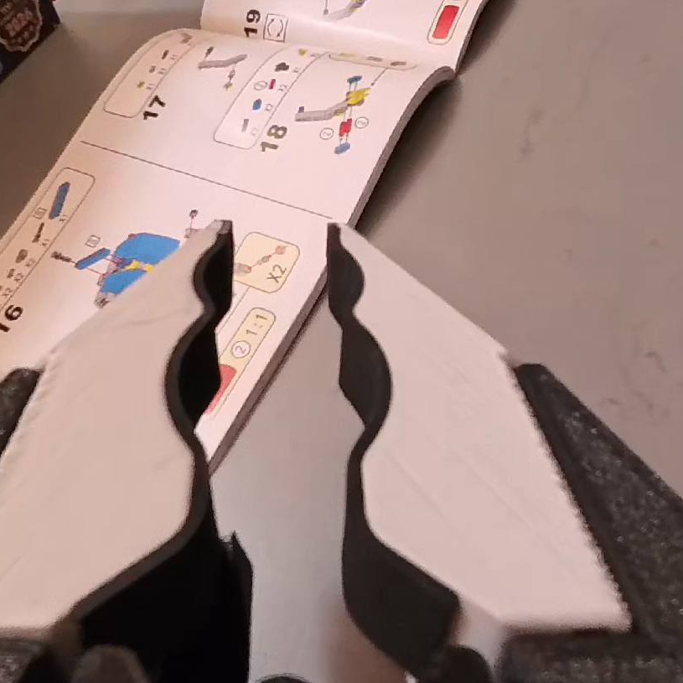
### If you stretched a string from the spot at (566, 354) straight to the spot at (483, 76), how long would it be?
12.5 cm

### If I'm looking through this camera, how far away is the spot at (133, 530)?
7.1 cm

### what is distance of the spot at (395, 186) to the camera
23.6 cm

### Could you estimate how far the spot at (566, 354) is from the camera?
19.3 cm

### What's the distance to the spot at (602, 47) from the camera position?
25.5 cm

